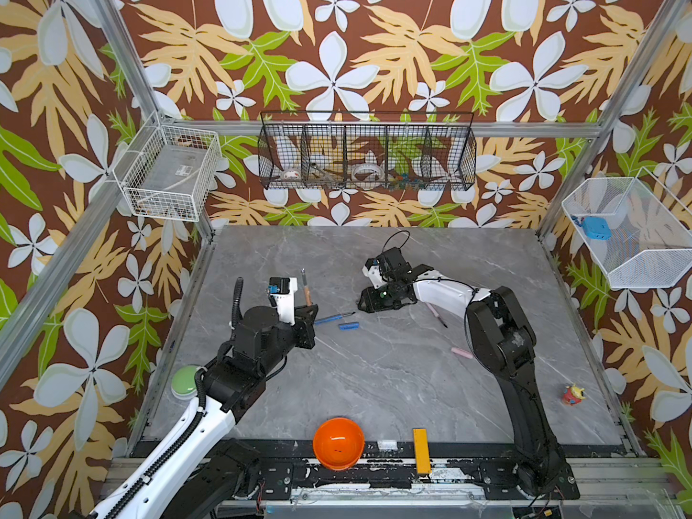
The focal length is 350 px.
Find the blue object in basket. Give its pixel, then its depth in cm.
(594, 226), 87.2 cm
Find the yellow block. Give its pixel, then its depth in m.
(422, 444), 0.796 m
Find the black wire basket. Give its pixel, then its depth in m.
(305, 151), 0.985 m
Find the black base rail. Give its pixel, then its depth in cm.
(255, 468), 67.0 cm
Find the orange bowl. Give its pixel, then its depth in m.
(338, 443), 0.792 m
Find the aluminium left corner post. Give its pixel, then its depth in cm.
(140, 77), 84.4 cm
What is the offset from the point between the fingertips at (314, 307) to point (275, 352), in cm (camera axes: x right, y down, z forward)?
-5.1, 6.3, -14.8
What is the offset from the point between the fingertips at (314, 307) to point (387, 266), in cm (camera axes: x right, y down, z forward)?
16.6, -8.9, 10.5
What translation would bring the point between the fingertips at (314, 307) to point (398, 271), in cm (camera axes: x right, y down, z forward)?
19.1, -7.7, 8.4
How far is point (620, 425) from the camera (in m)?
0.857
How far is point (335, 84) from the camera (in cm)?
87.4
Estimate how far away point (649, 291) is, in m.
0.803
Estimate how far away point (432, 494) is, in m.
0.743
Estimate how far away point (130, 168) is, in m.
0.792
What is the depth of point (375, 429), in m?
0.826
